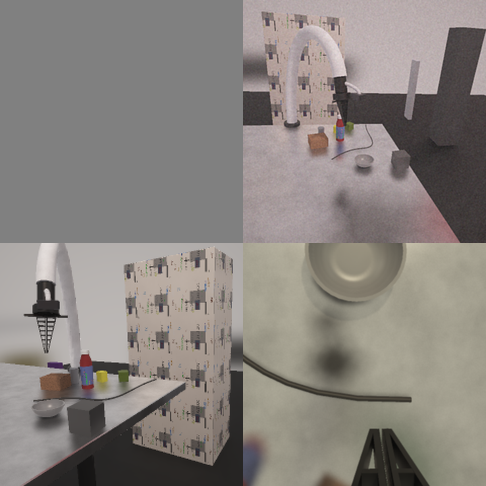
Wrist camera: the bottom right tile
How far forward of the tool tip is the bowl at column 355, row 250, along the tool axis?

about 6.5 inches

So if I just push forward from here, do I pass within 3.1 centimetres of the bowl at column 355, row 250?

no

